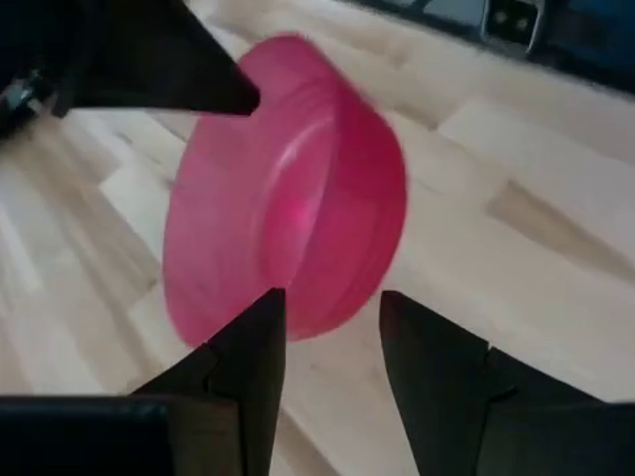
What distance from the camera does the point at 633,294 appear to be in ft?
0.854

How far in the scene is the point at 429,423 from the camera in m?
0.079

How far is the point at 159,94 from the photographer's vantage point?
16.6 centimetres

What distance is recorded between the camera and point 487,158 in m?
0.334

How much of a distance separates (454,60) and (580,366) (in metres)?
0.279

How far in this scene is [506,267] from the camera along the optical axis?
0.937 feet

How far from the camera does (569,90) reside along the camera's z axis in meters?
0.348

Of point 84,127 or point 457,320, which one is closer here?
point 457,320

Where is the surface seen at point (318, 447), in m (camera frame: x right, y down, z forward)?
(0.000, 0.124, 0.252)

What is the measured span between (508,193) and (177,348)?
0.264 m

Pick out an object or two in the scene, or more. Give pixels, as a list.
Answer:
- bowl (290, 205)

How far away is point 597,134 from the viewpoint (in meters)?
0.323

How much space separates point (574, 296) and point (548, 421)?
25.6cm

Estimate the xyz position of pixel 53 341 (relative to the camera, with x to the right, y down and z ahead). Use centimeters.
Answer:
(-21.4, 8.4, 33.5)

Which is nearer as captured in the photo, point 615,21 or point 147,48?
point 147,48

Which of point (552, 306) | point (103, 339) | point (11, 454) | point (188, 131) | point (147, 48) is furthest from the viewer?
point (188, 131)

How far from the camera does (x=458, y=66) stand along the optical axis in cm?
38.9

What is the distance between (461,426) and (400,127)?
33.0 cm
